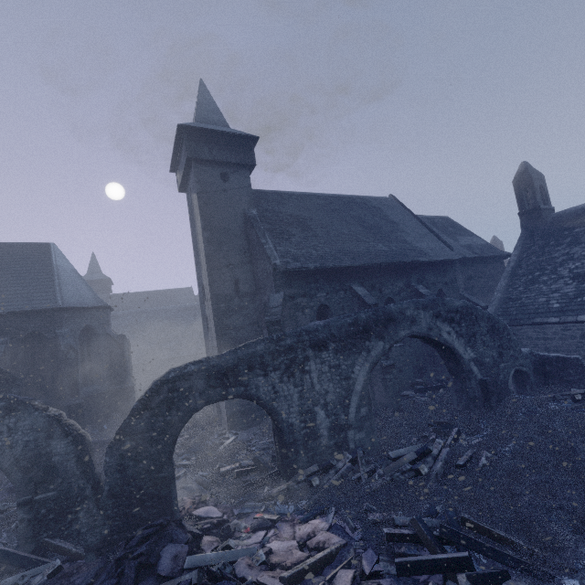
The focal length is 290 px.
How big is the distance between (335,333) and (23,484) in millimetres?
8952

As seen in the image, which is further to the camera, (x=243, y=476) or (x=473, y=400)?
(x=473, y=400)

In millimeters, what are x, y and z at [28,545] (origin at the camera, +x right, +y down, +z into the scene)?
(-6300, 6038, 6988)

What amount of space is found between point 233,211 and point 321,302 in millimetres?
6792

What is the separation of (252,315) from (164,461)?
8475 mm

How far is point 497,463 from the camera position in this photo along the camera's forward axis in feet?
24.4

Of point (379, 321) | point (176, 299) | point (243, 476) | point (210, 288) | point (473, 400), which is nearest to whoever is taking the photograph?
point (243, 476)

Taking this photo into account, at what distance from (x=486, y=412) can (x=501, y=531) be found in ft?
21.2

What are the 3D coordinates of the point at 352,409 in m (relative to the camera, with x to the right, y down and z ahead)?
(1.93, 3.76, 9.44)

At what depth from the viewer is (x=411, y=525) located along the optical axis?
5.74 meters

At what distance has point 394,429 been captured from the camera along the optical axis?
11.1 m

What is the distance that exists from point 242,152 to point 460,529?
17.5 metres

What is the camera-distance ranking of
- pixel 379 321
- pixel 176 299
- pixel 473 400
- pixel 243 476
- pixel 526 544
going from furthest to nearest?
pixel 176 299 → pixel 473 400 → pixel 379 321 → pixel 243 476 → pixel 526 544

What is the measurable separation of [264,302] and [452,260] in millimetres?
12915

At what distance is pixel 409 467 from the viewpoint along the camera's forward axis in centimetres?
758

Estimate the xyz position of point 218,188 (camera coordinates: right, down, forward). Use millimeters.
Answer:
(-3919, -5525, 15578)

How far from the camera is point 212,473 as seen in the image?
983cm

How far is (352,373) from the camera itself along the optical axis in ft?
31.6

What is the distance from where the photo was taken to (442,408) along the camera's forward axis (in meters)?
11.7

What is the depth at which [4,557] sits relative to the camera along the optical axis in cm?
666

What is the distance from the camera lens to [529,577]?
4.69 metres

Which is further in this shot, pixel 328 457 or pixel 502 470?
pixel 328 457

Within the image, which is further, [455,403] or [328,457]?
[455,403]
